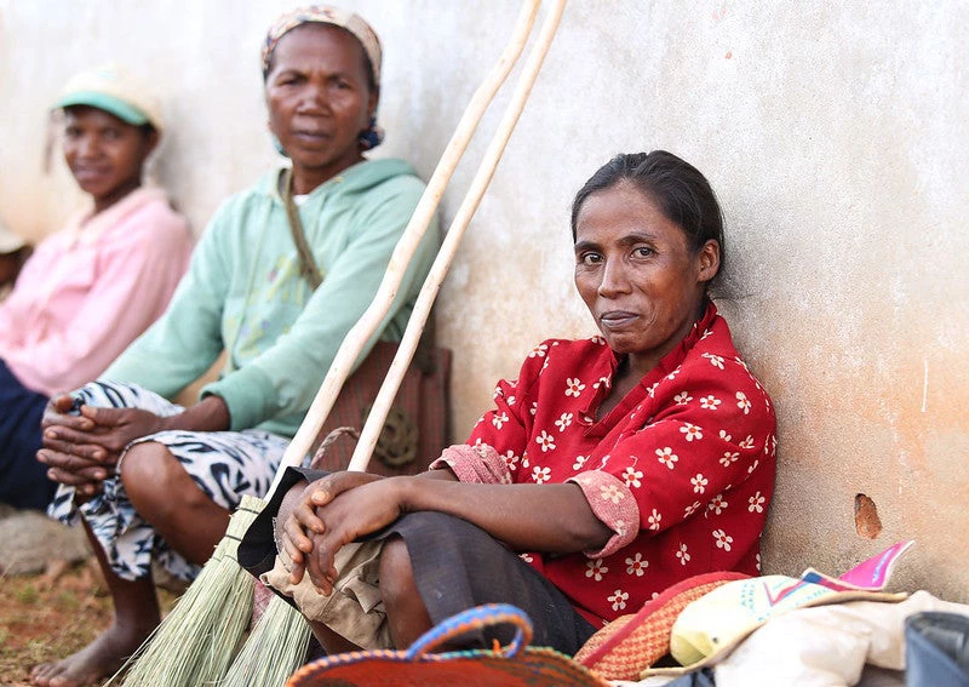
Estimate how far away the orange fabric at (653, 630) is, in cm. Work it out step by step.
Edge pixels: (599, 676), (722, 572)
Real size ≈ 25.2 cm
Apparent size = √((722 − 599)² + (676 − 572)²) = 161 px
Focal length ≈ 1230 px
Depth = focal length × real size ÷ apparent size = 1230 × 25.2 ÷ 161 = 192.5 cm
